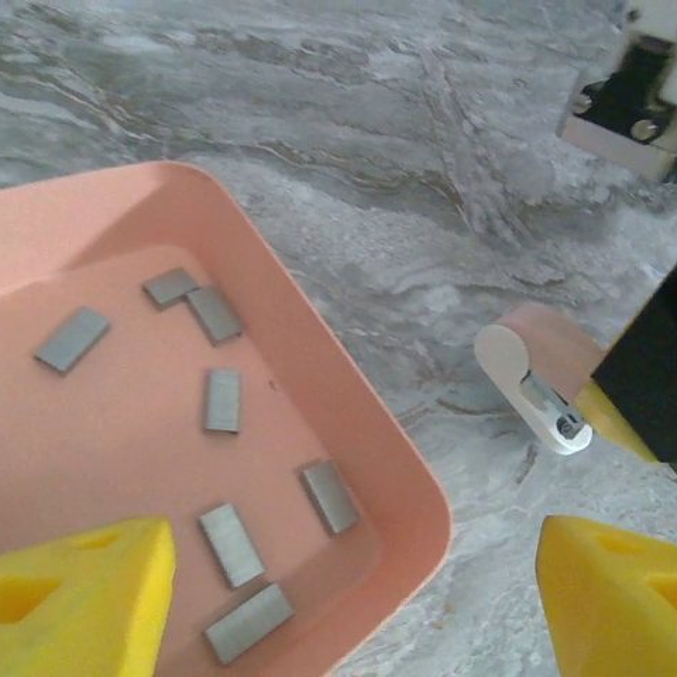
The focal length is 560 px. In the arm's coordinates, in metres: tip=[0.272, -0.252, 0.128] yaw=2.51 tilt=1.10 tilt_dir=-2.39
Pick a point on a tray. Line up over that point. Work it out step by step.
Tray: pixel (363, 425)
Spot straight below the gripper: (247, 633)
Gap right in the picture ≈ 0.030 m
Gap up in the picture ≈ 0.064 m
Picture right, in the arm's axes = (cos(yaw), sin(yaw)) = (cos(2.51), sin(2.51)) = (-0.807, 0.590)
Picture up, in the arm's axes = (-sin(yaw), cos(yaw)) = (-0.590, -0.807)
Move = gap right × picture right + gap up × picture up = 0.030 × (-0.807, 0.590) + 0.064 × (-0.590, -0.807) = (-0.062, -0.034) m
Goal = tip + move = (0.272, -0.252) + (-0.062, -0.034) = (0.210, -0.286) m
Length of the move = √((-0.062)² + (-0.034)²) = 0.071 m
Lined up to begin with (within 0.02 m)? 0.071 ≥ 0.02, so no
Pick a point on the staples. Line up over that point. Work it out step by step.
Staples: pixel (224, 399)
Spot straight below the gripper: (247, 633)
Gap right in the picture ≈ -0.018 m
Gap up in the picture ≈ 0.080 m
Picture right, in the arm's axes = (cos(yaw), sin(yaw)) = (cos(2.51), sin(2.51)) = (-0.807, 0.590)
Picture up, in the arm's axes = (-sin(yaw), cos(yaw)) = (-0.590, -0.807)
Move = gap right × picture right + gap up × picture up = -0.018 × (-0.807, 0.590) + 0.080 × (-0.590, -0.807) = (-0.033, -0.075) m
Goal = tip + move = (0.272, -0.252) + (-0.033, -0.075) = (0.239, -0.327) m
Length of the move = √((-0.033)² + (-0.075)²) = 0.082 m
Lined up to begin with (within 0.02 m)? 0.082 ≥ 0.02, so no
